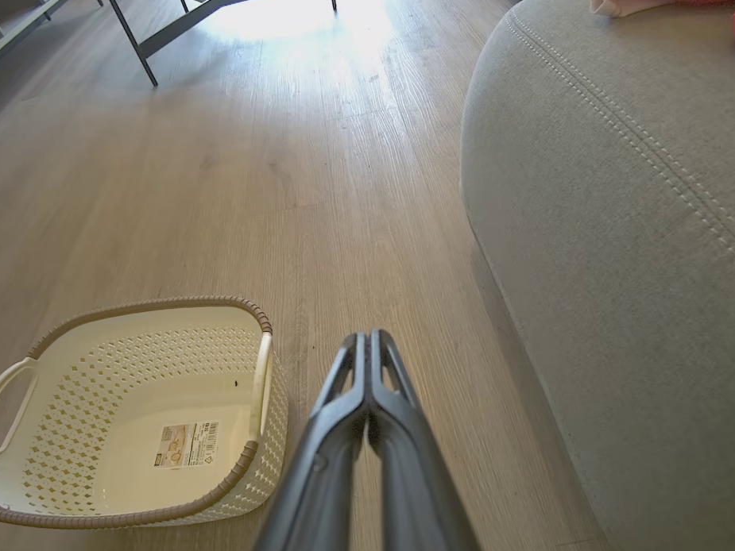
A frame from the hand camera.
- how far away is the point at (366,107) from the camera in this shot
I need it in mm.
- 980 mm
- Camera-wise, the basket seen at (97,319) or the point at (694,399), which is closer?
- The point at (694,399)
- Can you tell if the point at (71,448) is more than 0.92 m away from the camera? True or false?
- False
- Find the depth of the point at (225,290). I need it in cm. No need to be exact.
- 67 cm
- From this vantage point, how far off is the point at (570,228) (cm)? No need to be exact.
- 28 cm
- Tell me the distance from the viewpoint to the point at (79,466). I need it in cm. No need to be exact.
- 47 cm
